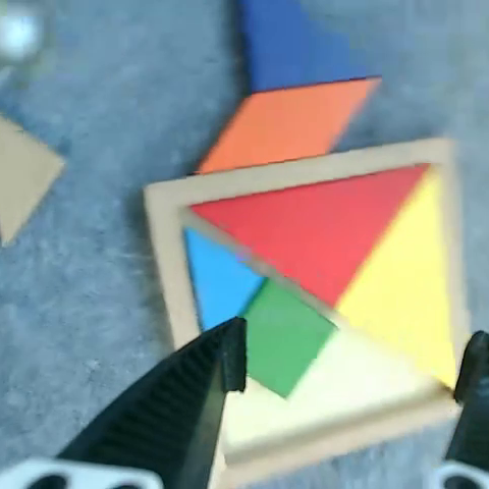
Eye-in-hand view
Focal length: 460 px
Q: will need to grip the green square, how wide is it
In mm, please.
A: About 34 millimeters.
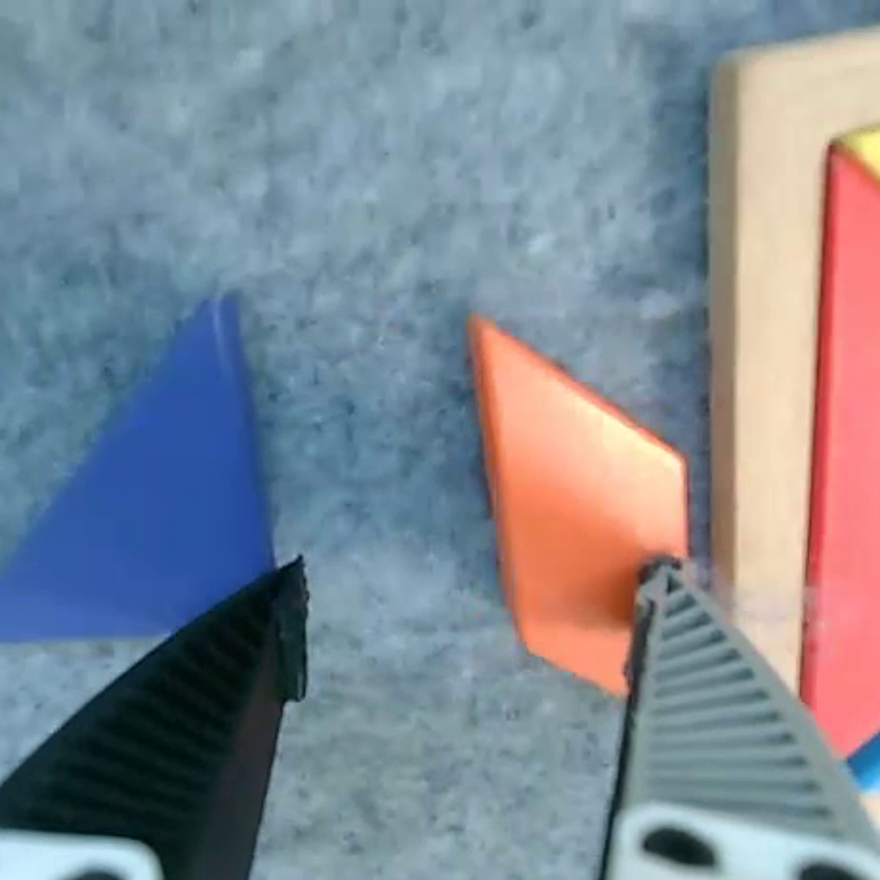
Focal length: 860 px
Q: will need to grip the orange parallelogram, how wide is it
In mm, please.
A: About 24 millimeters.
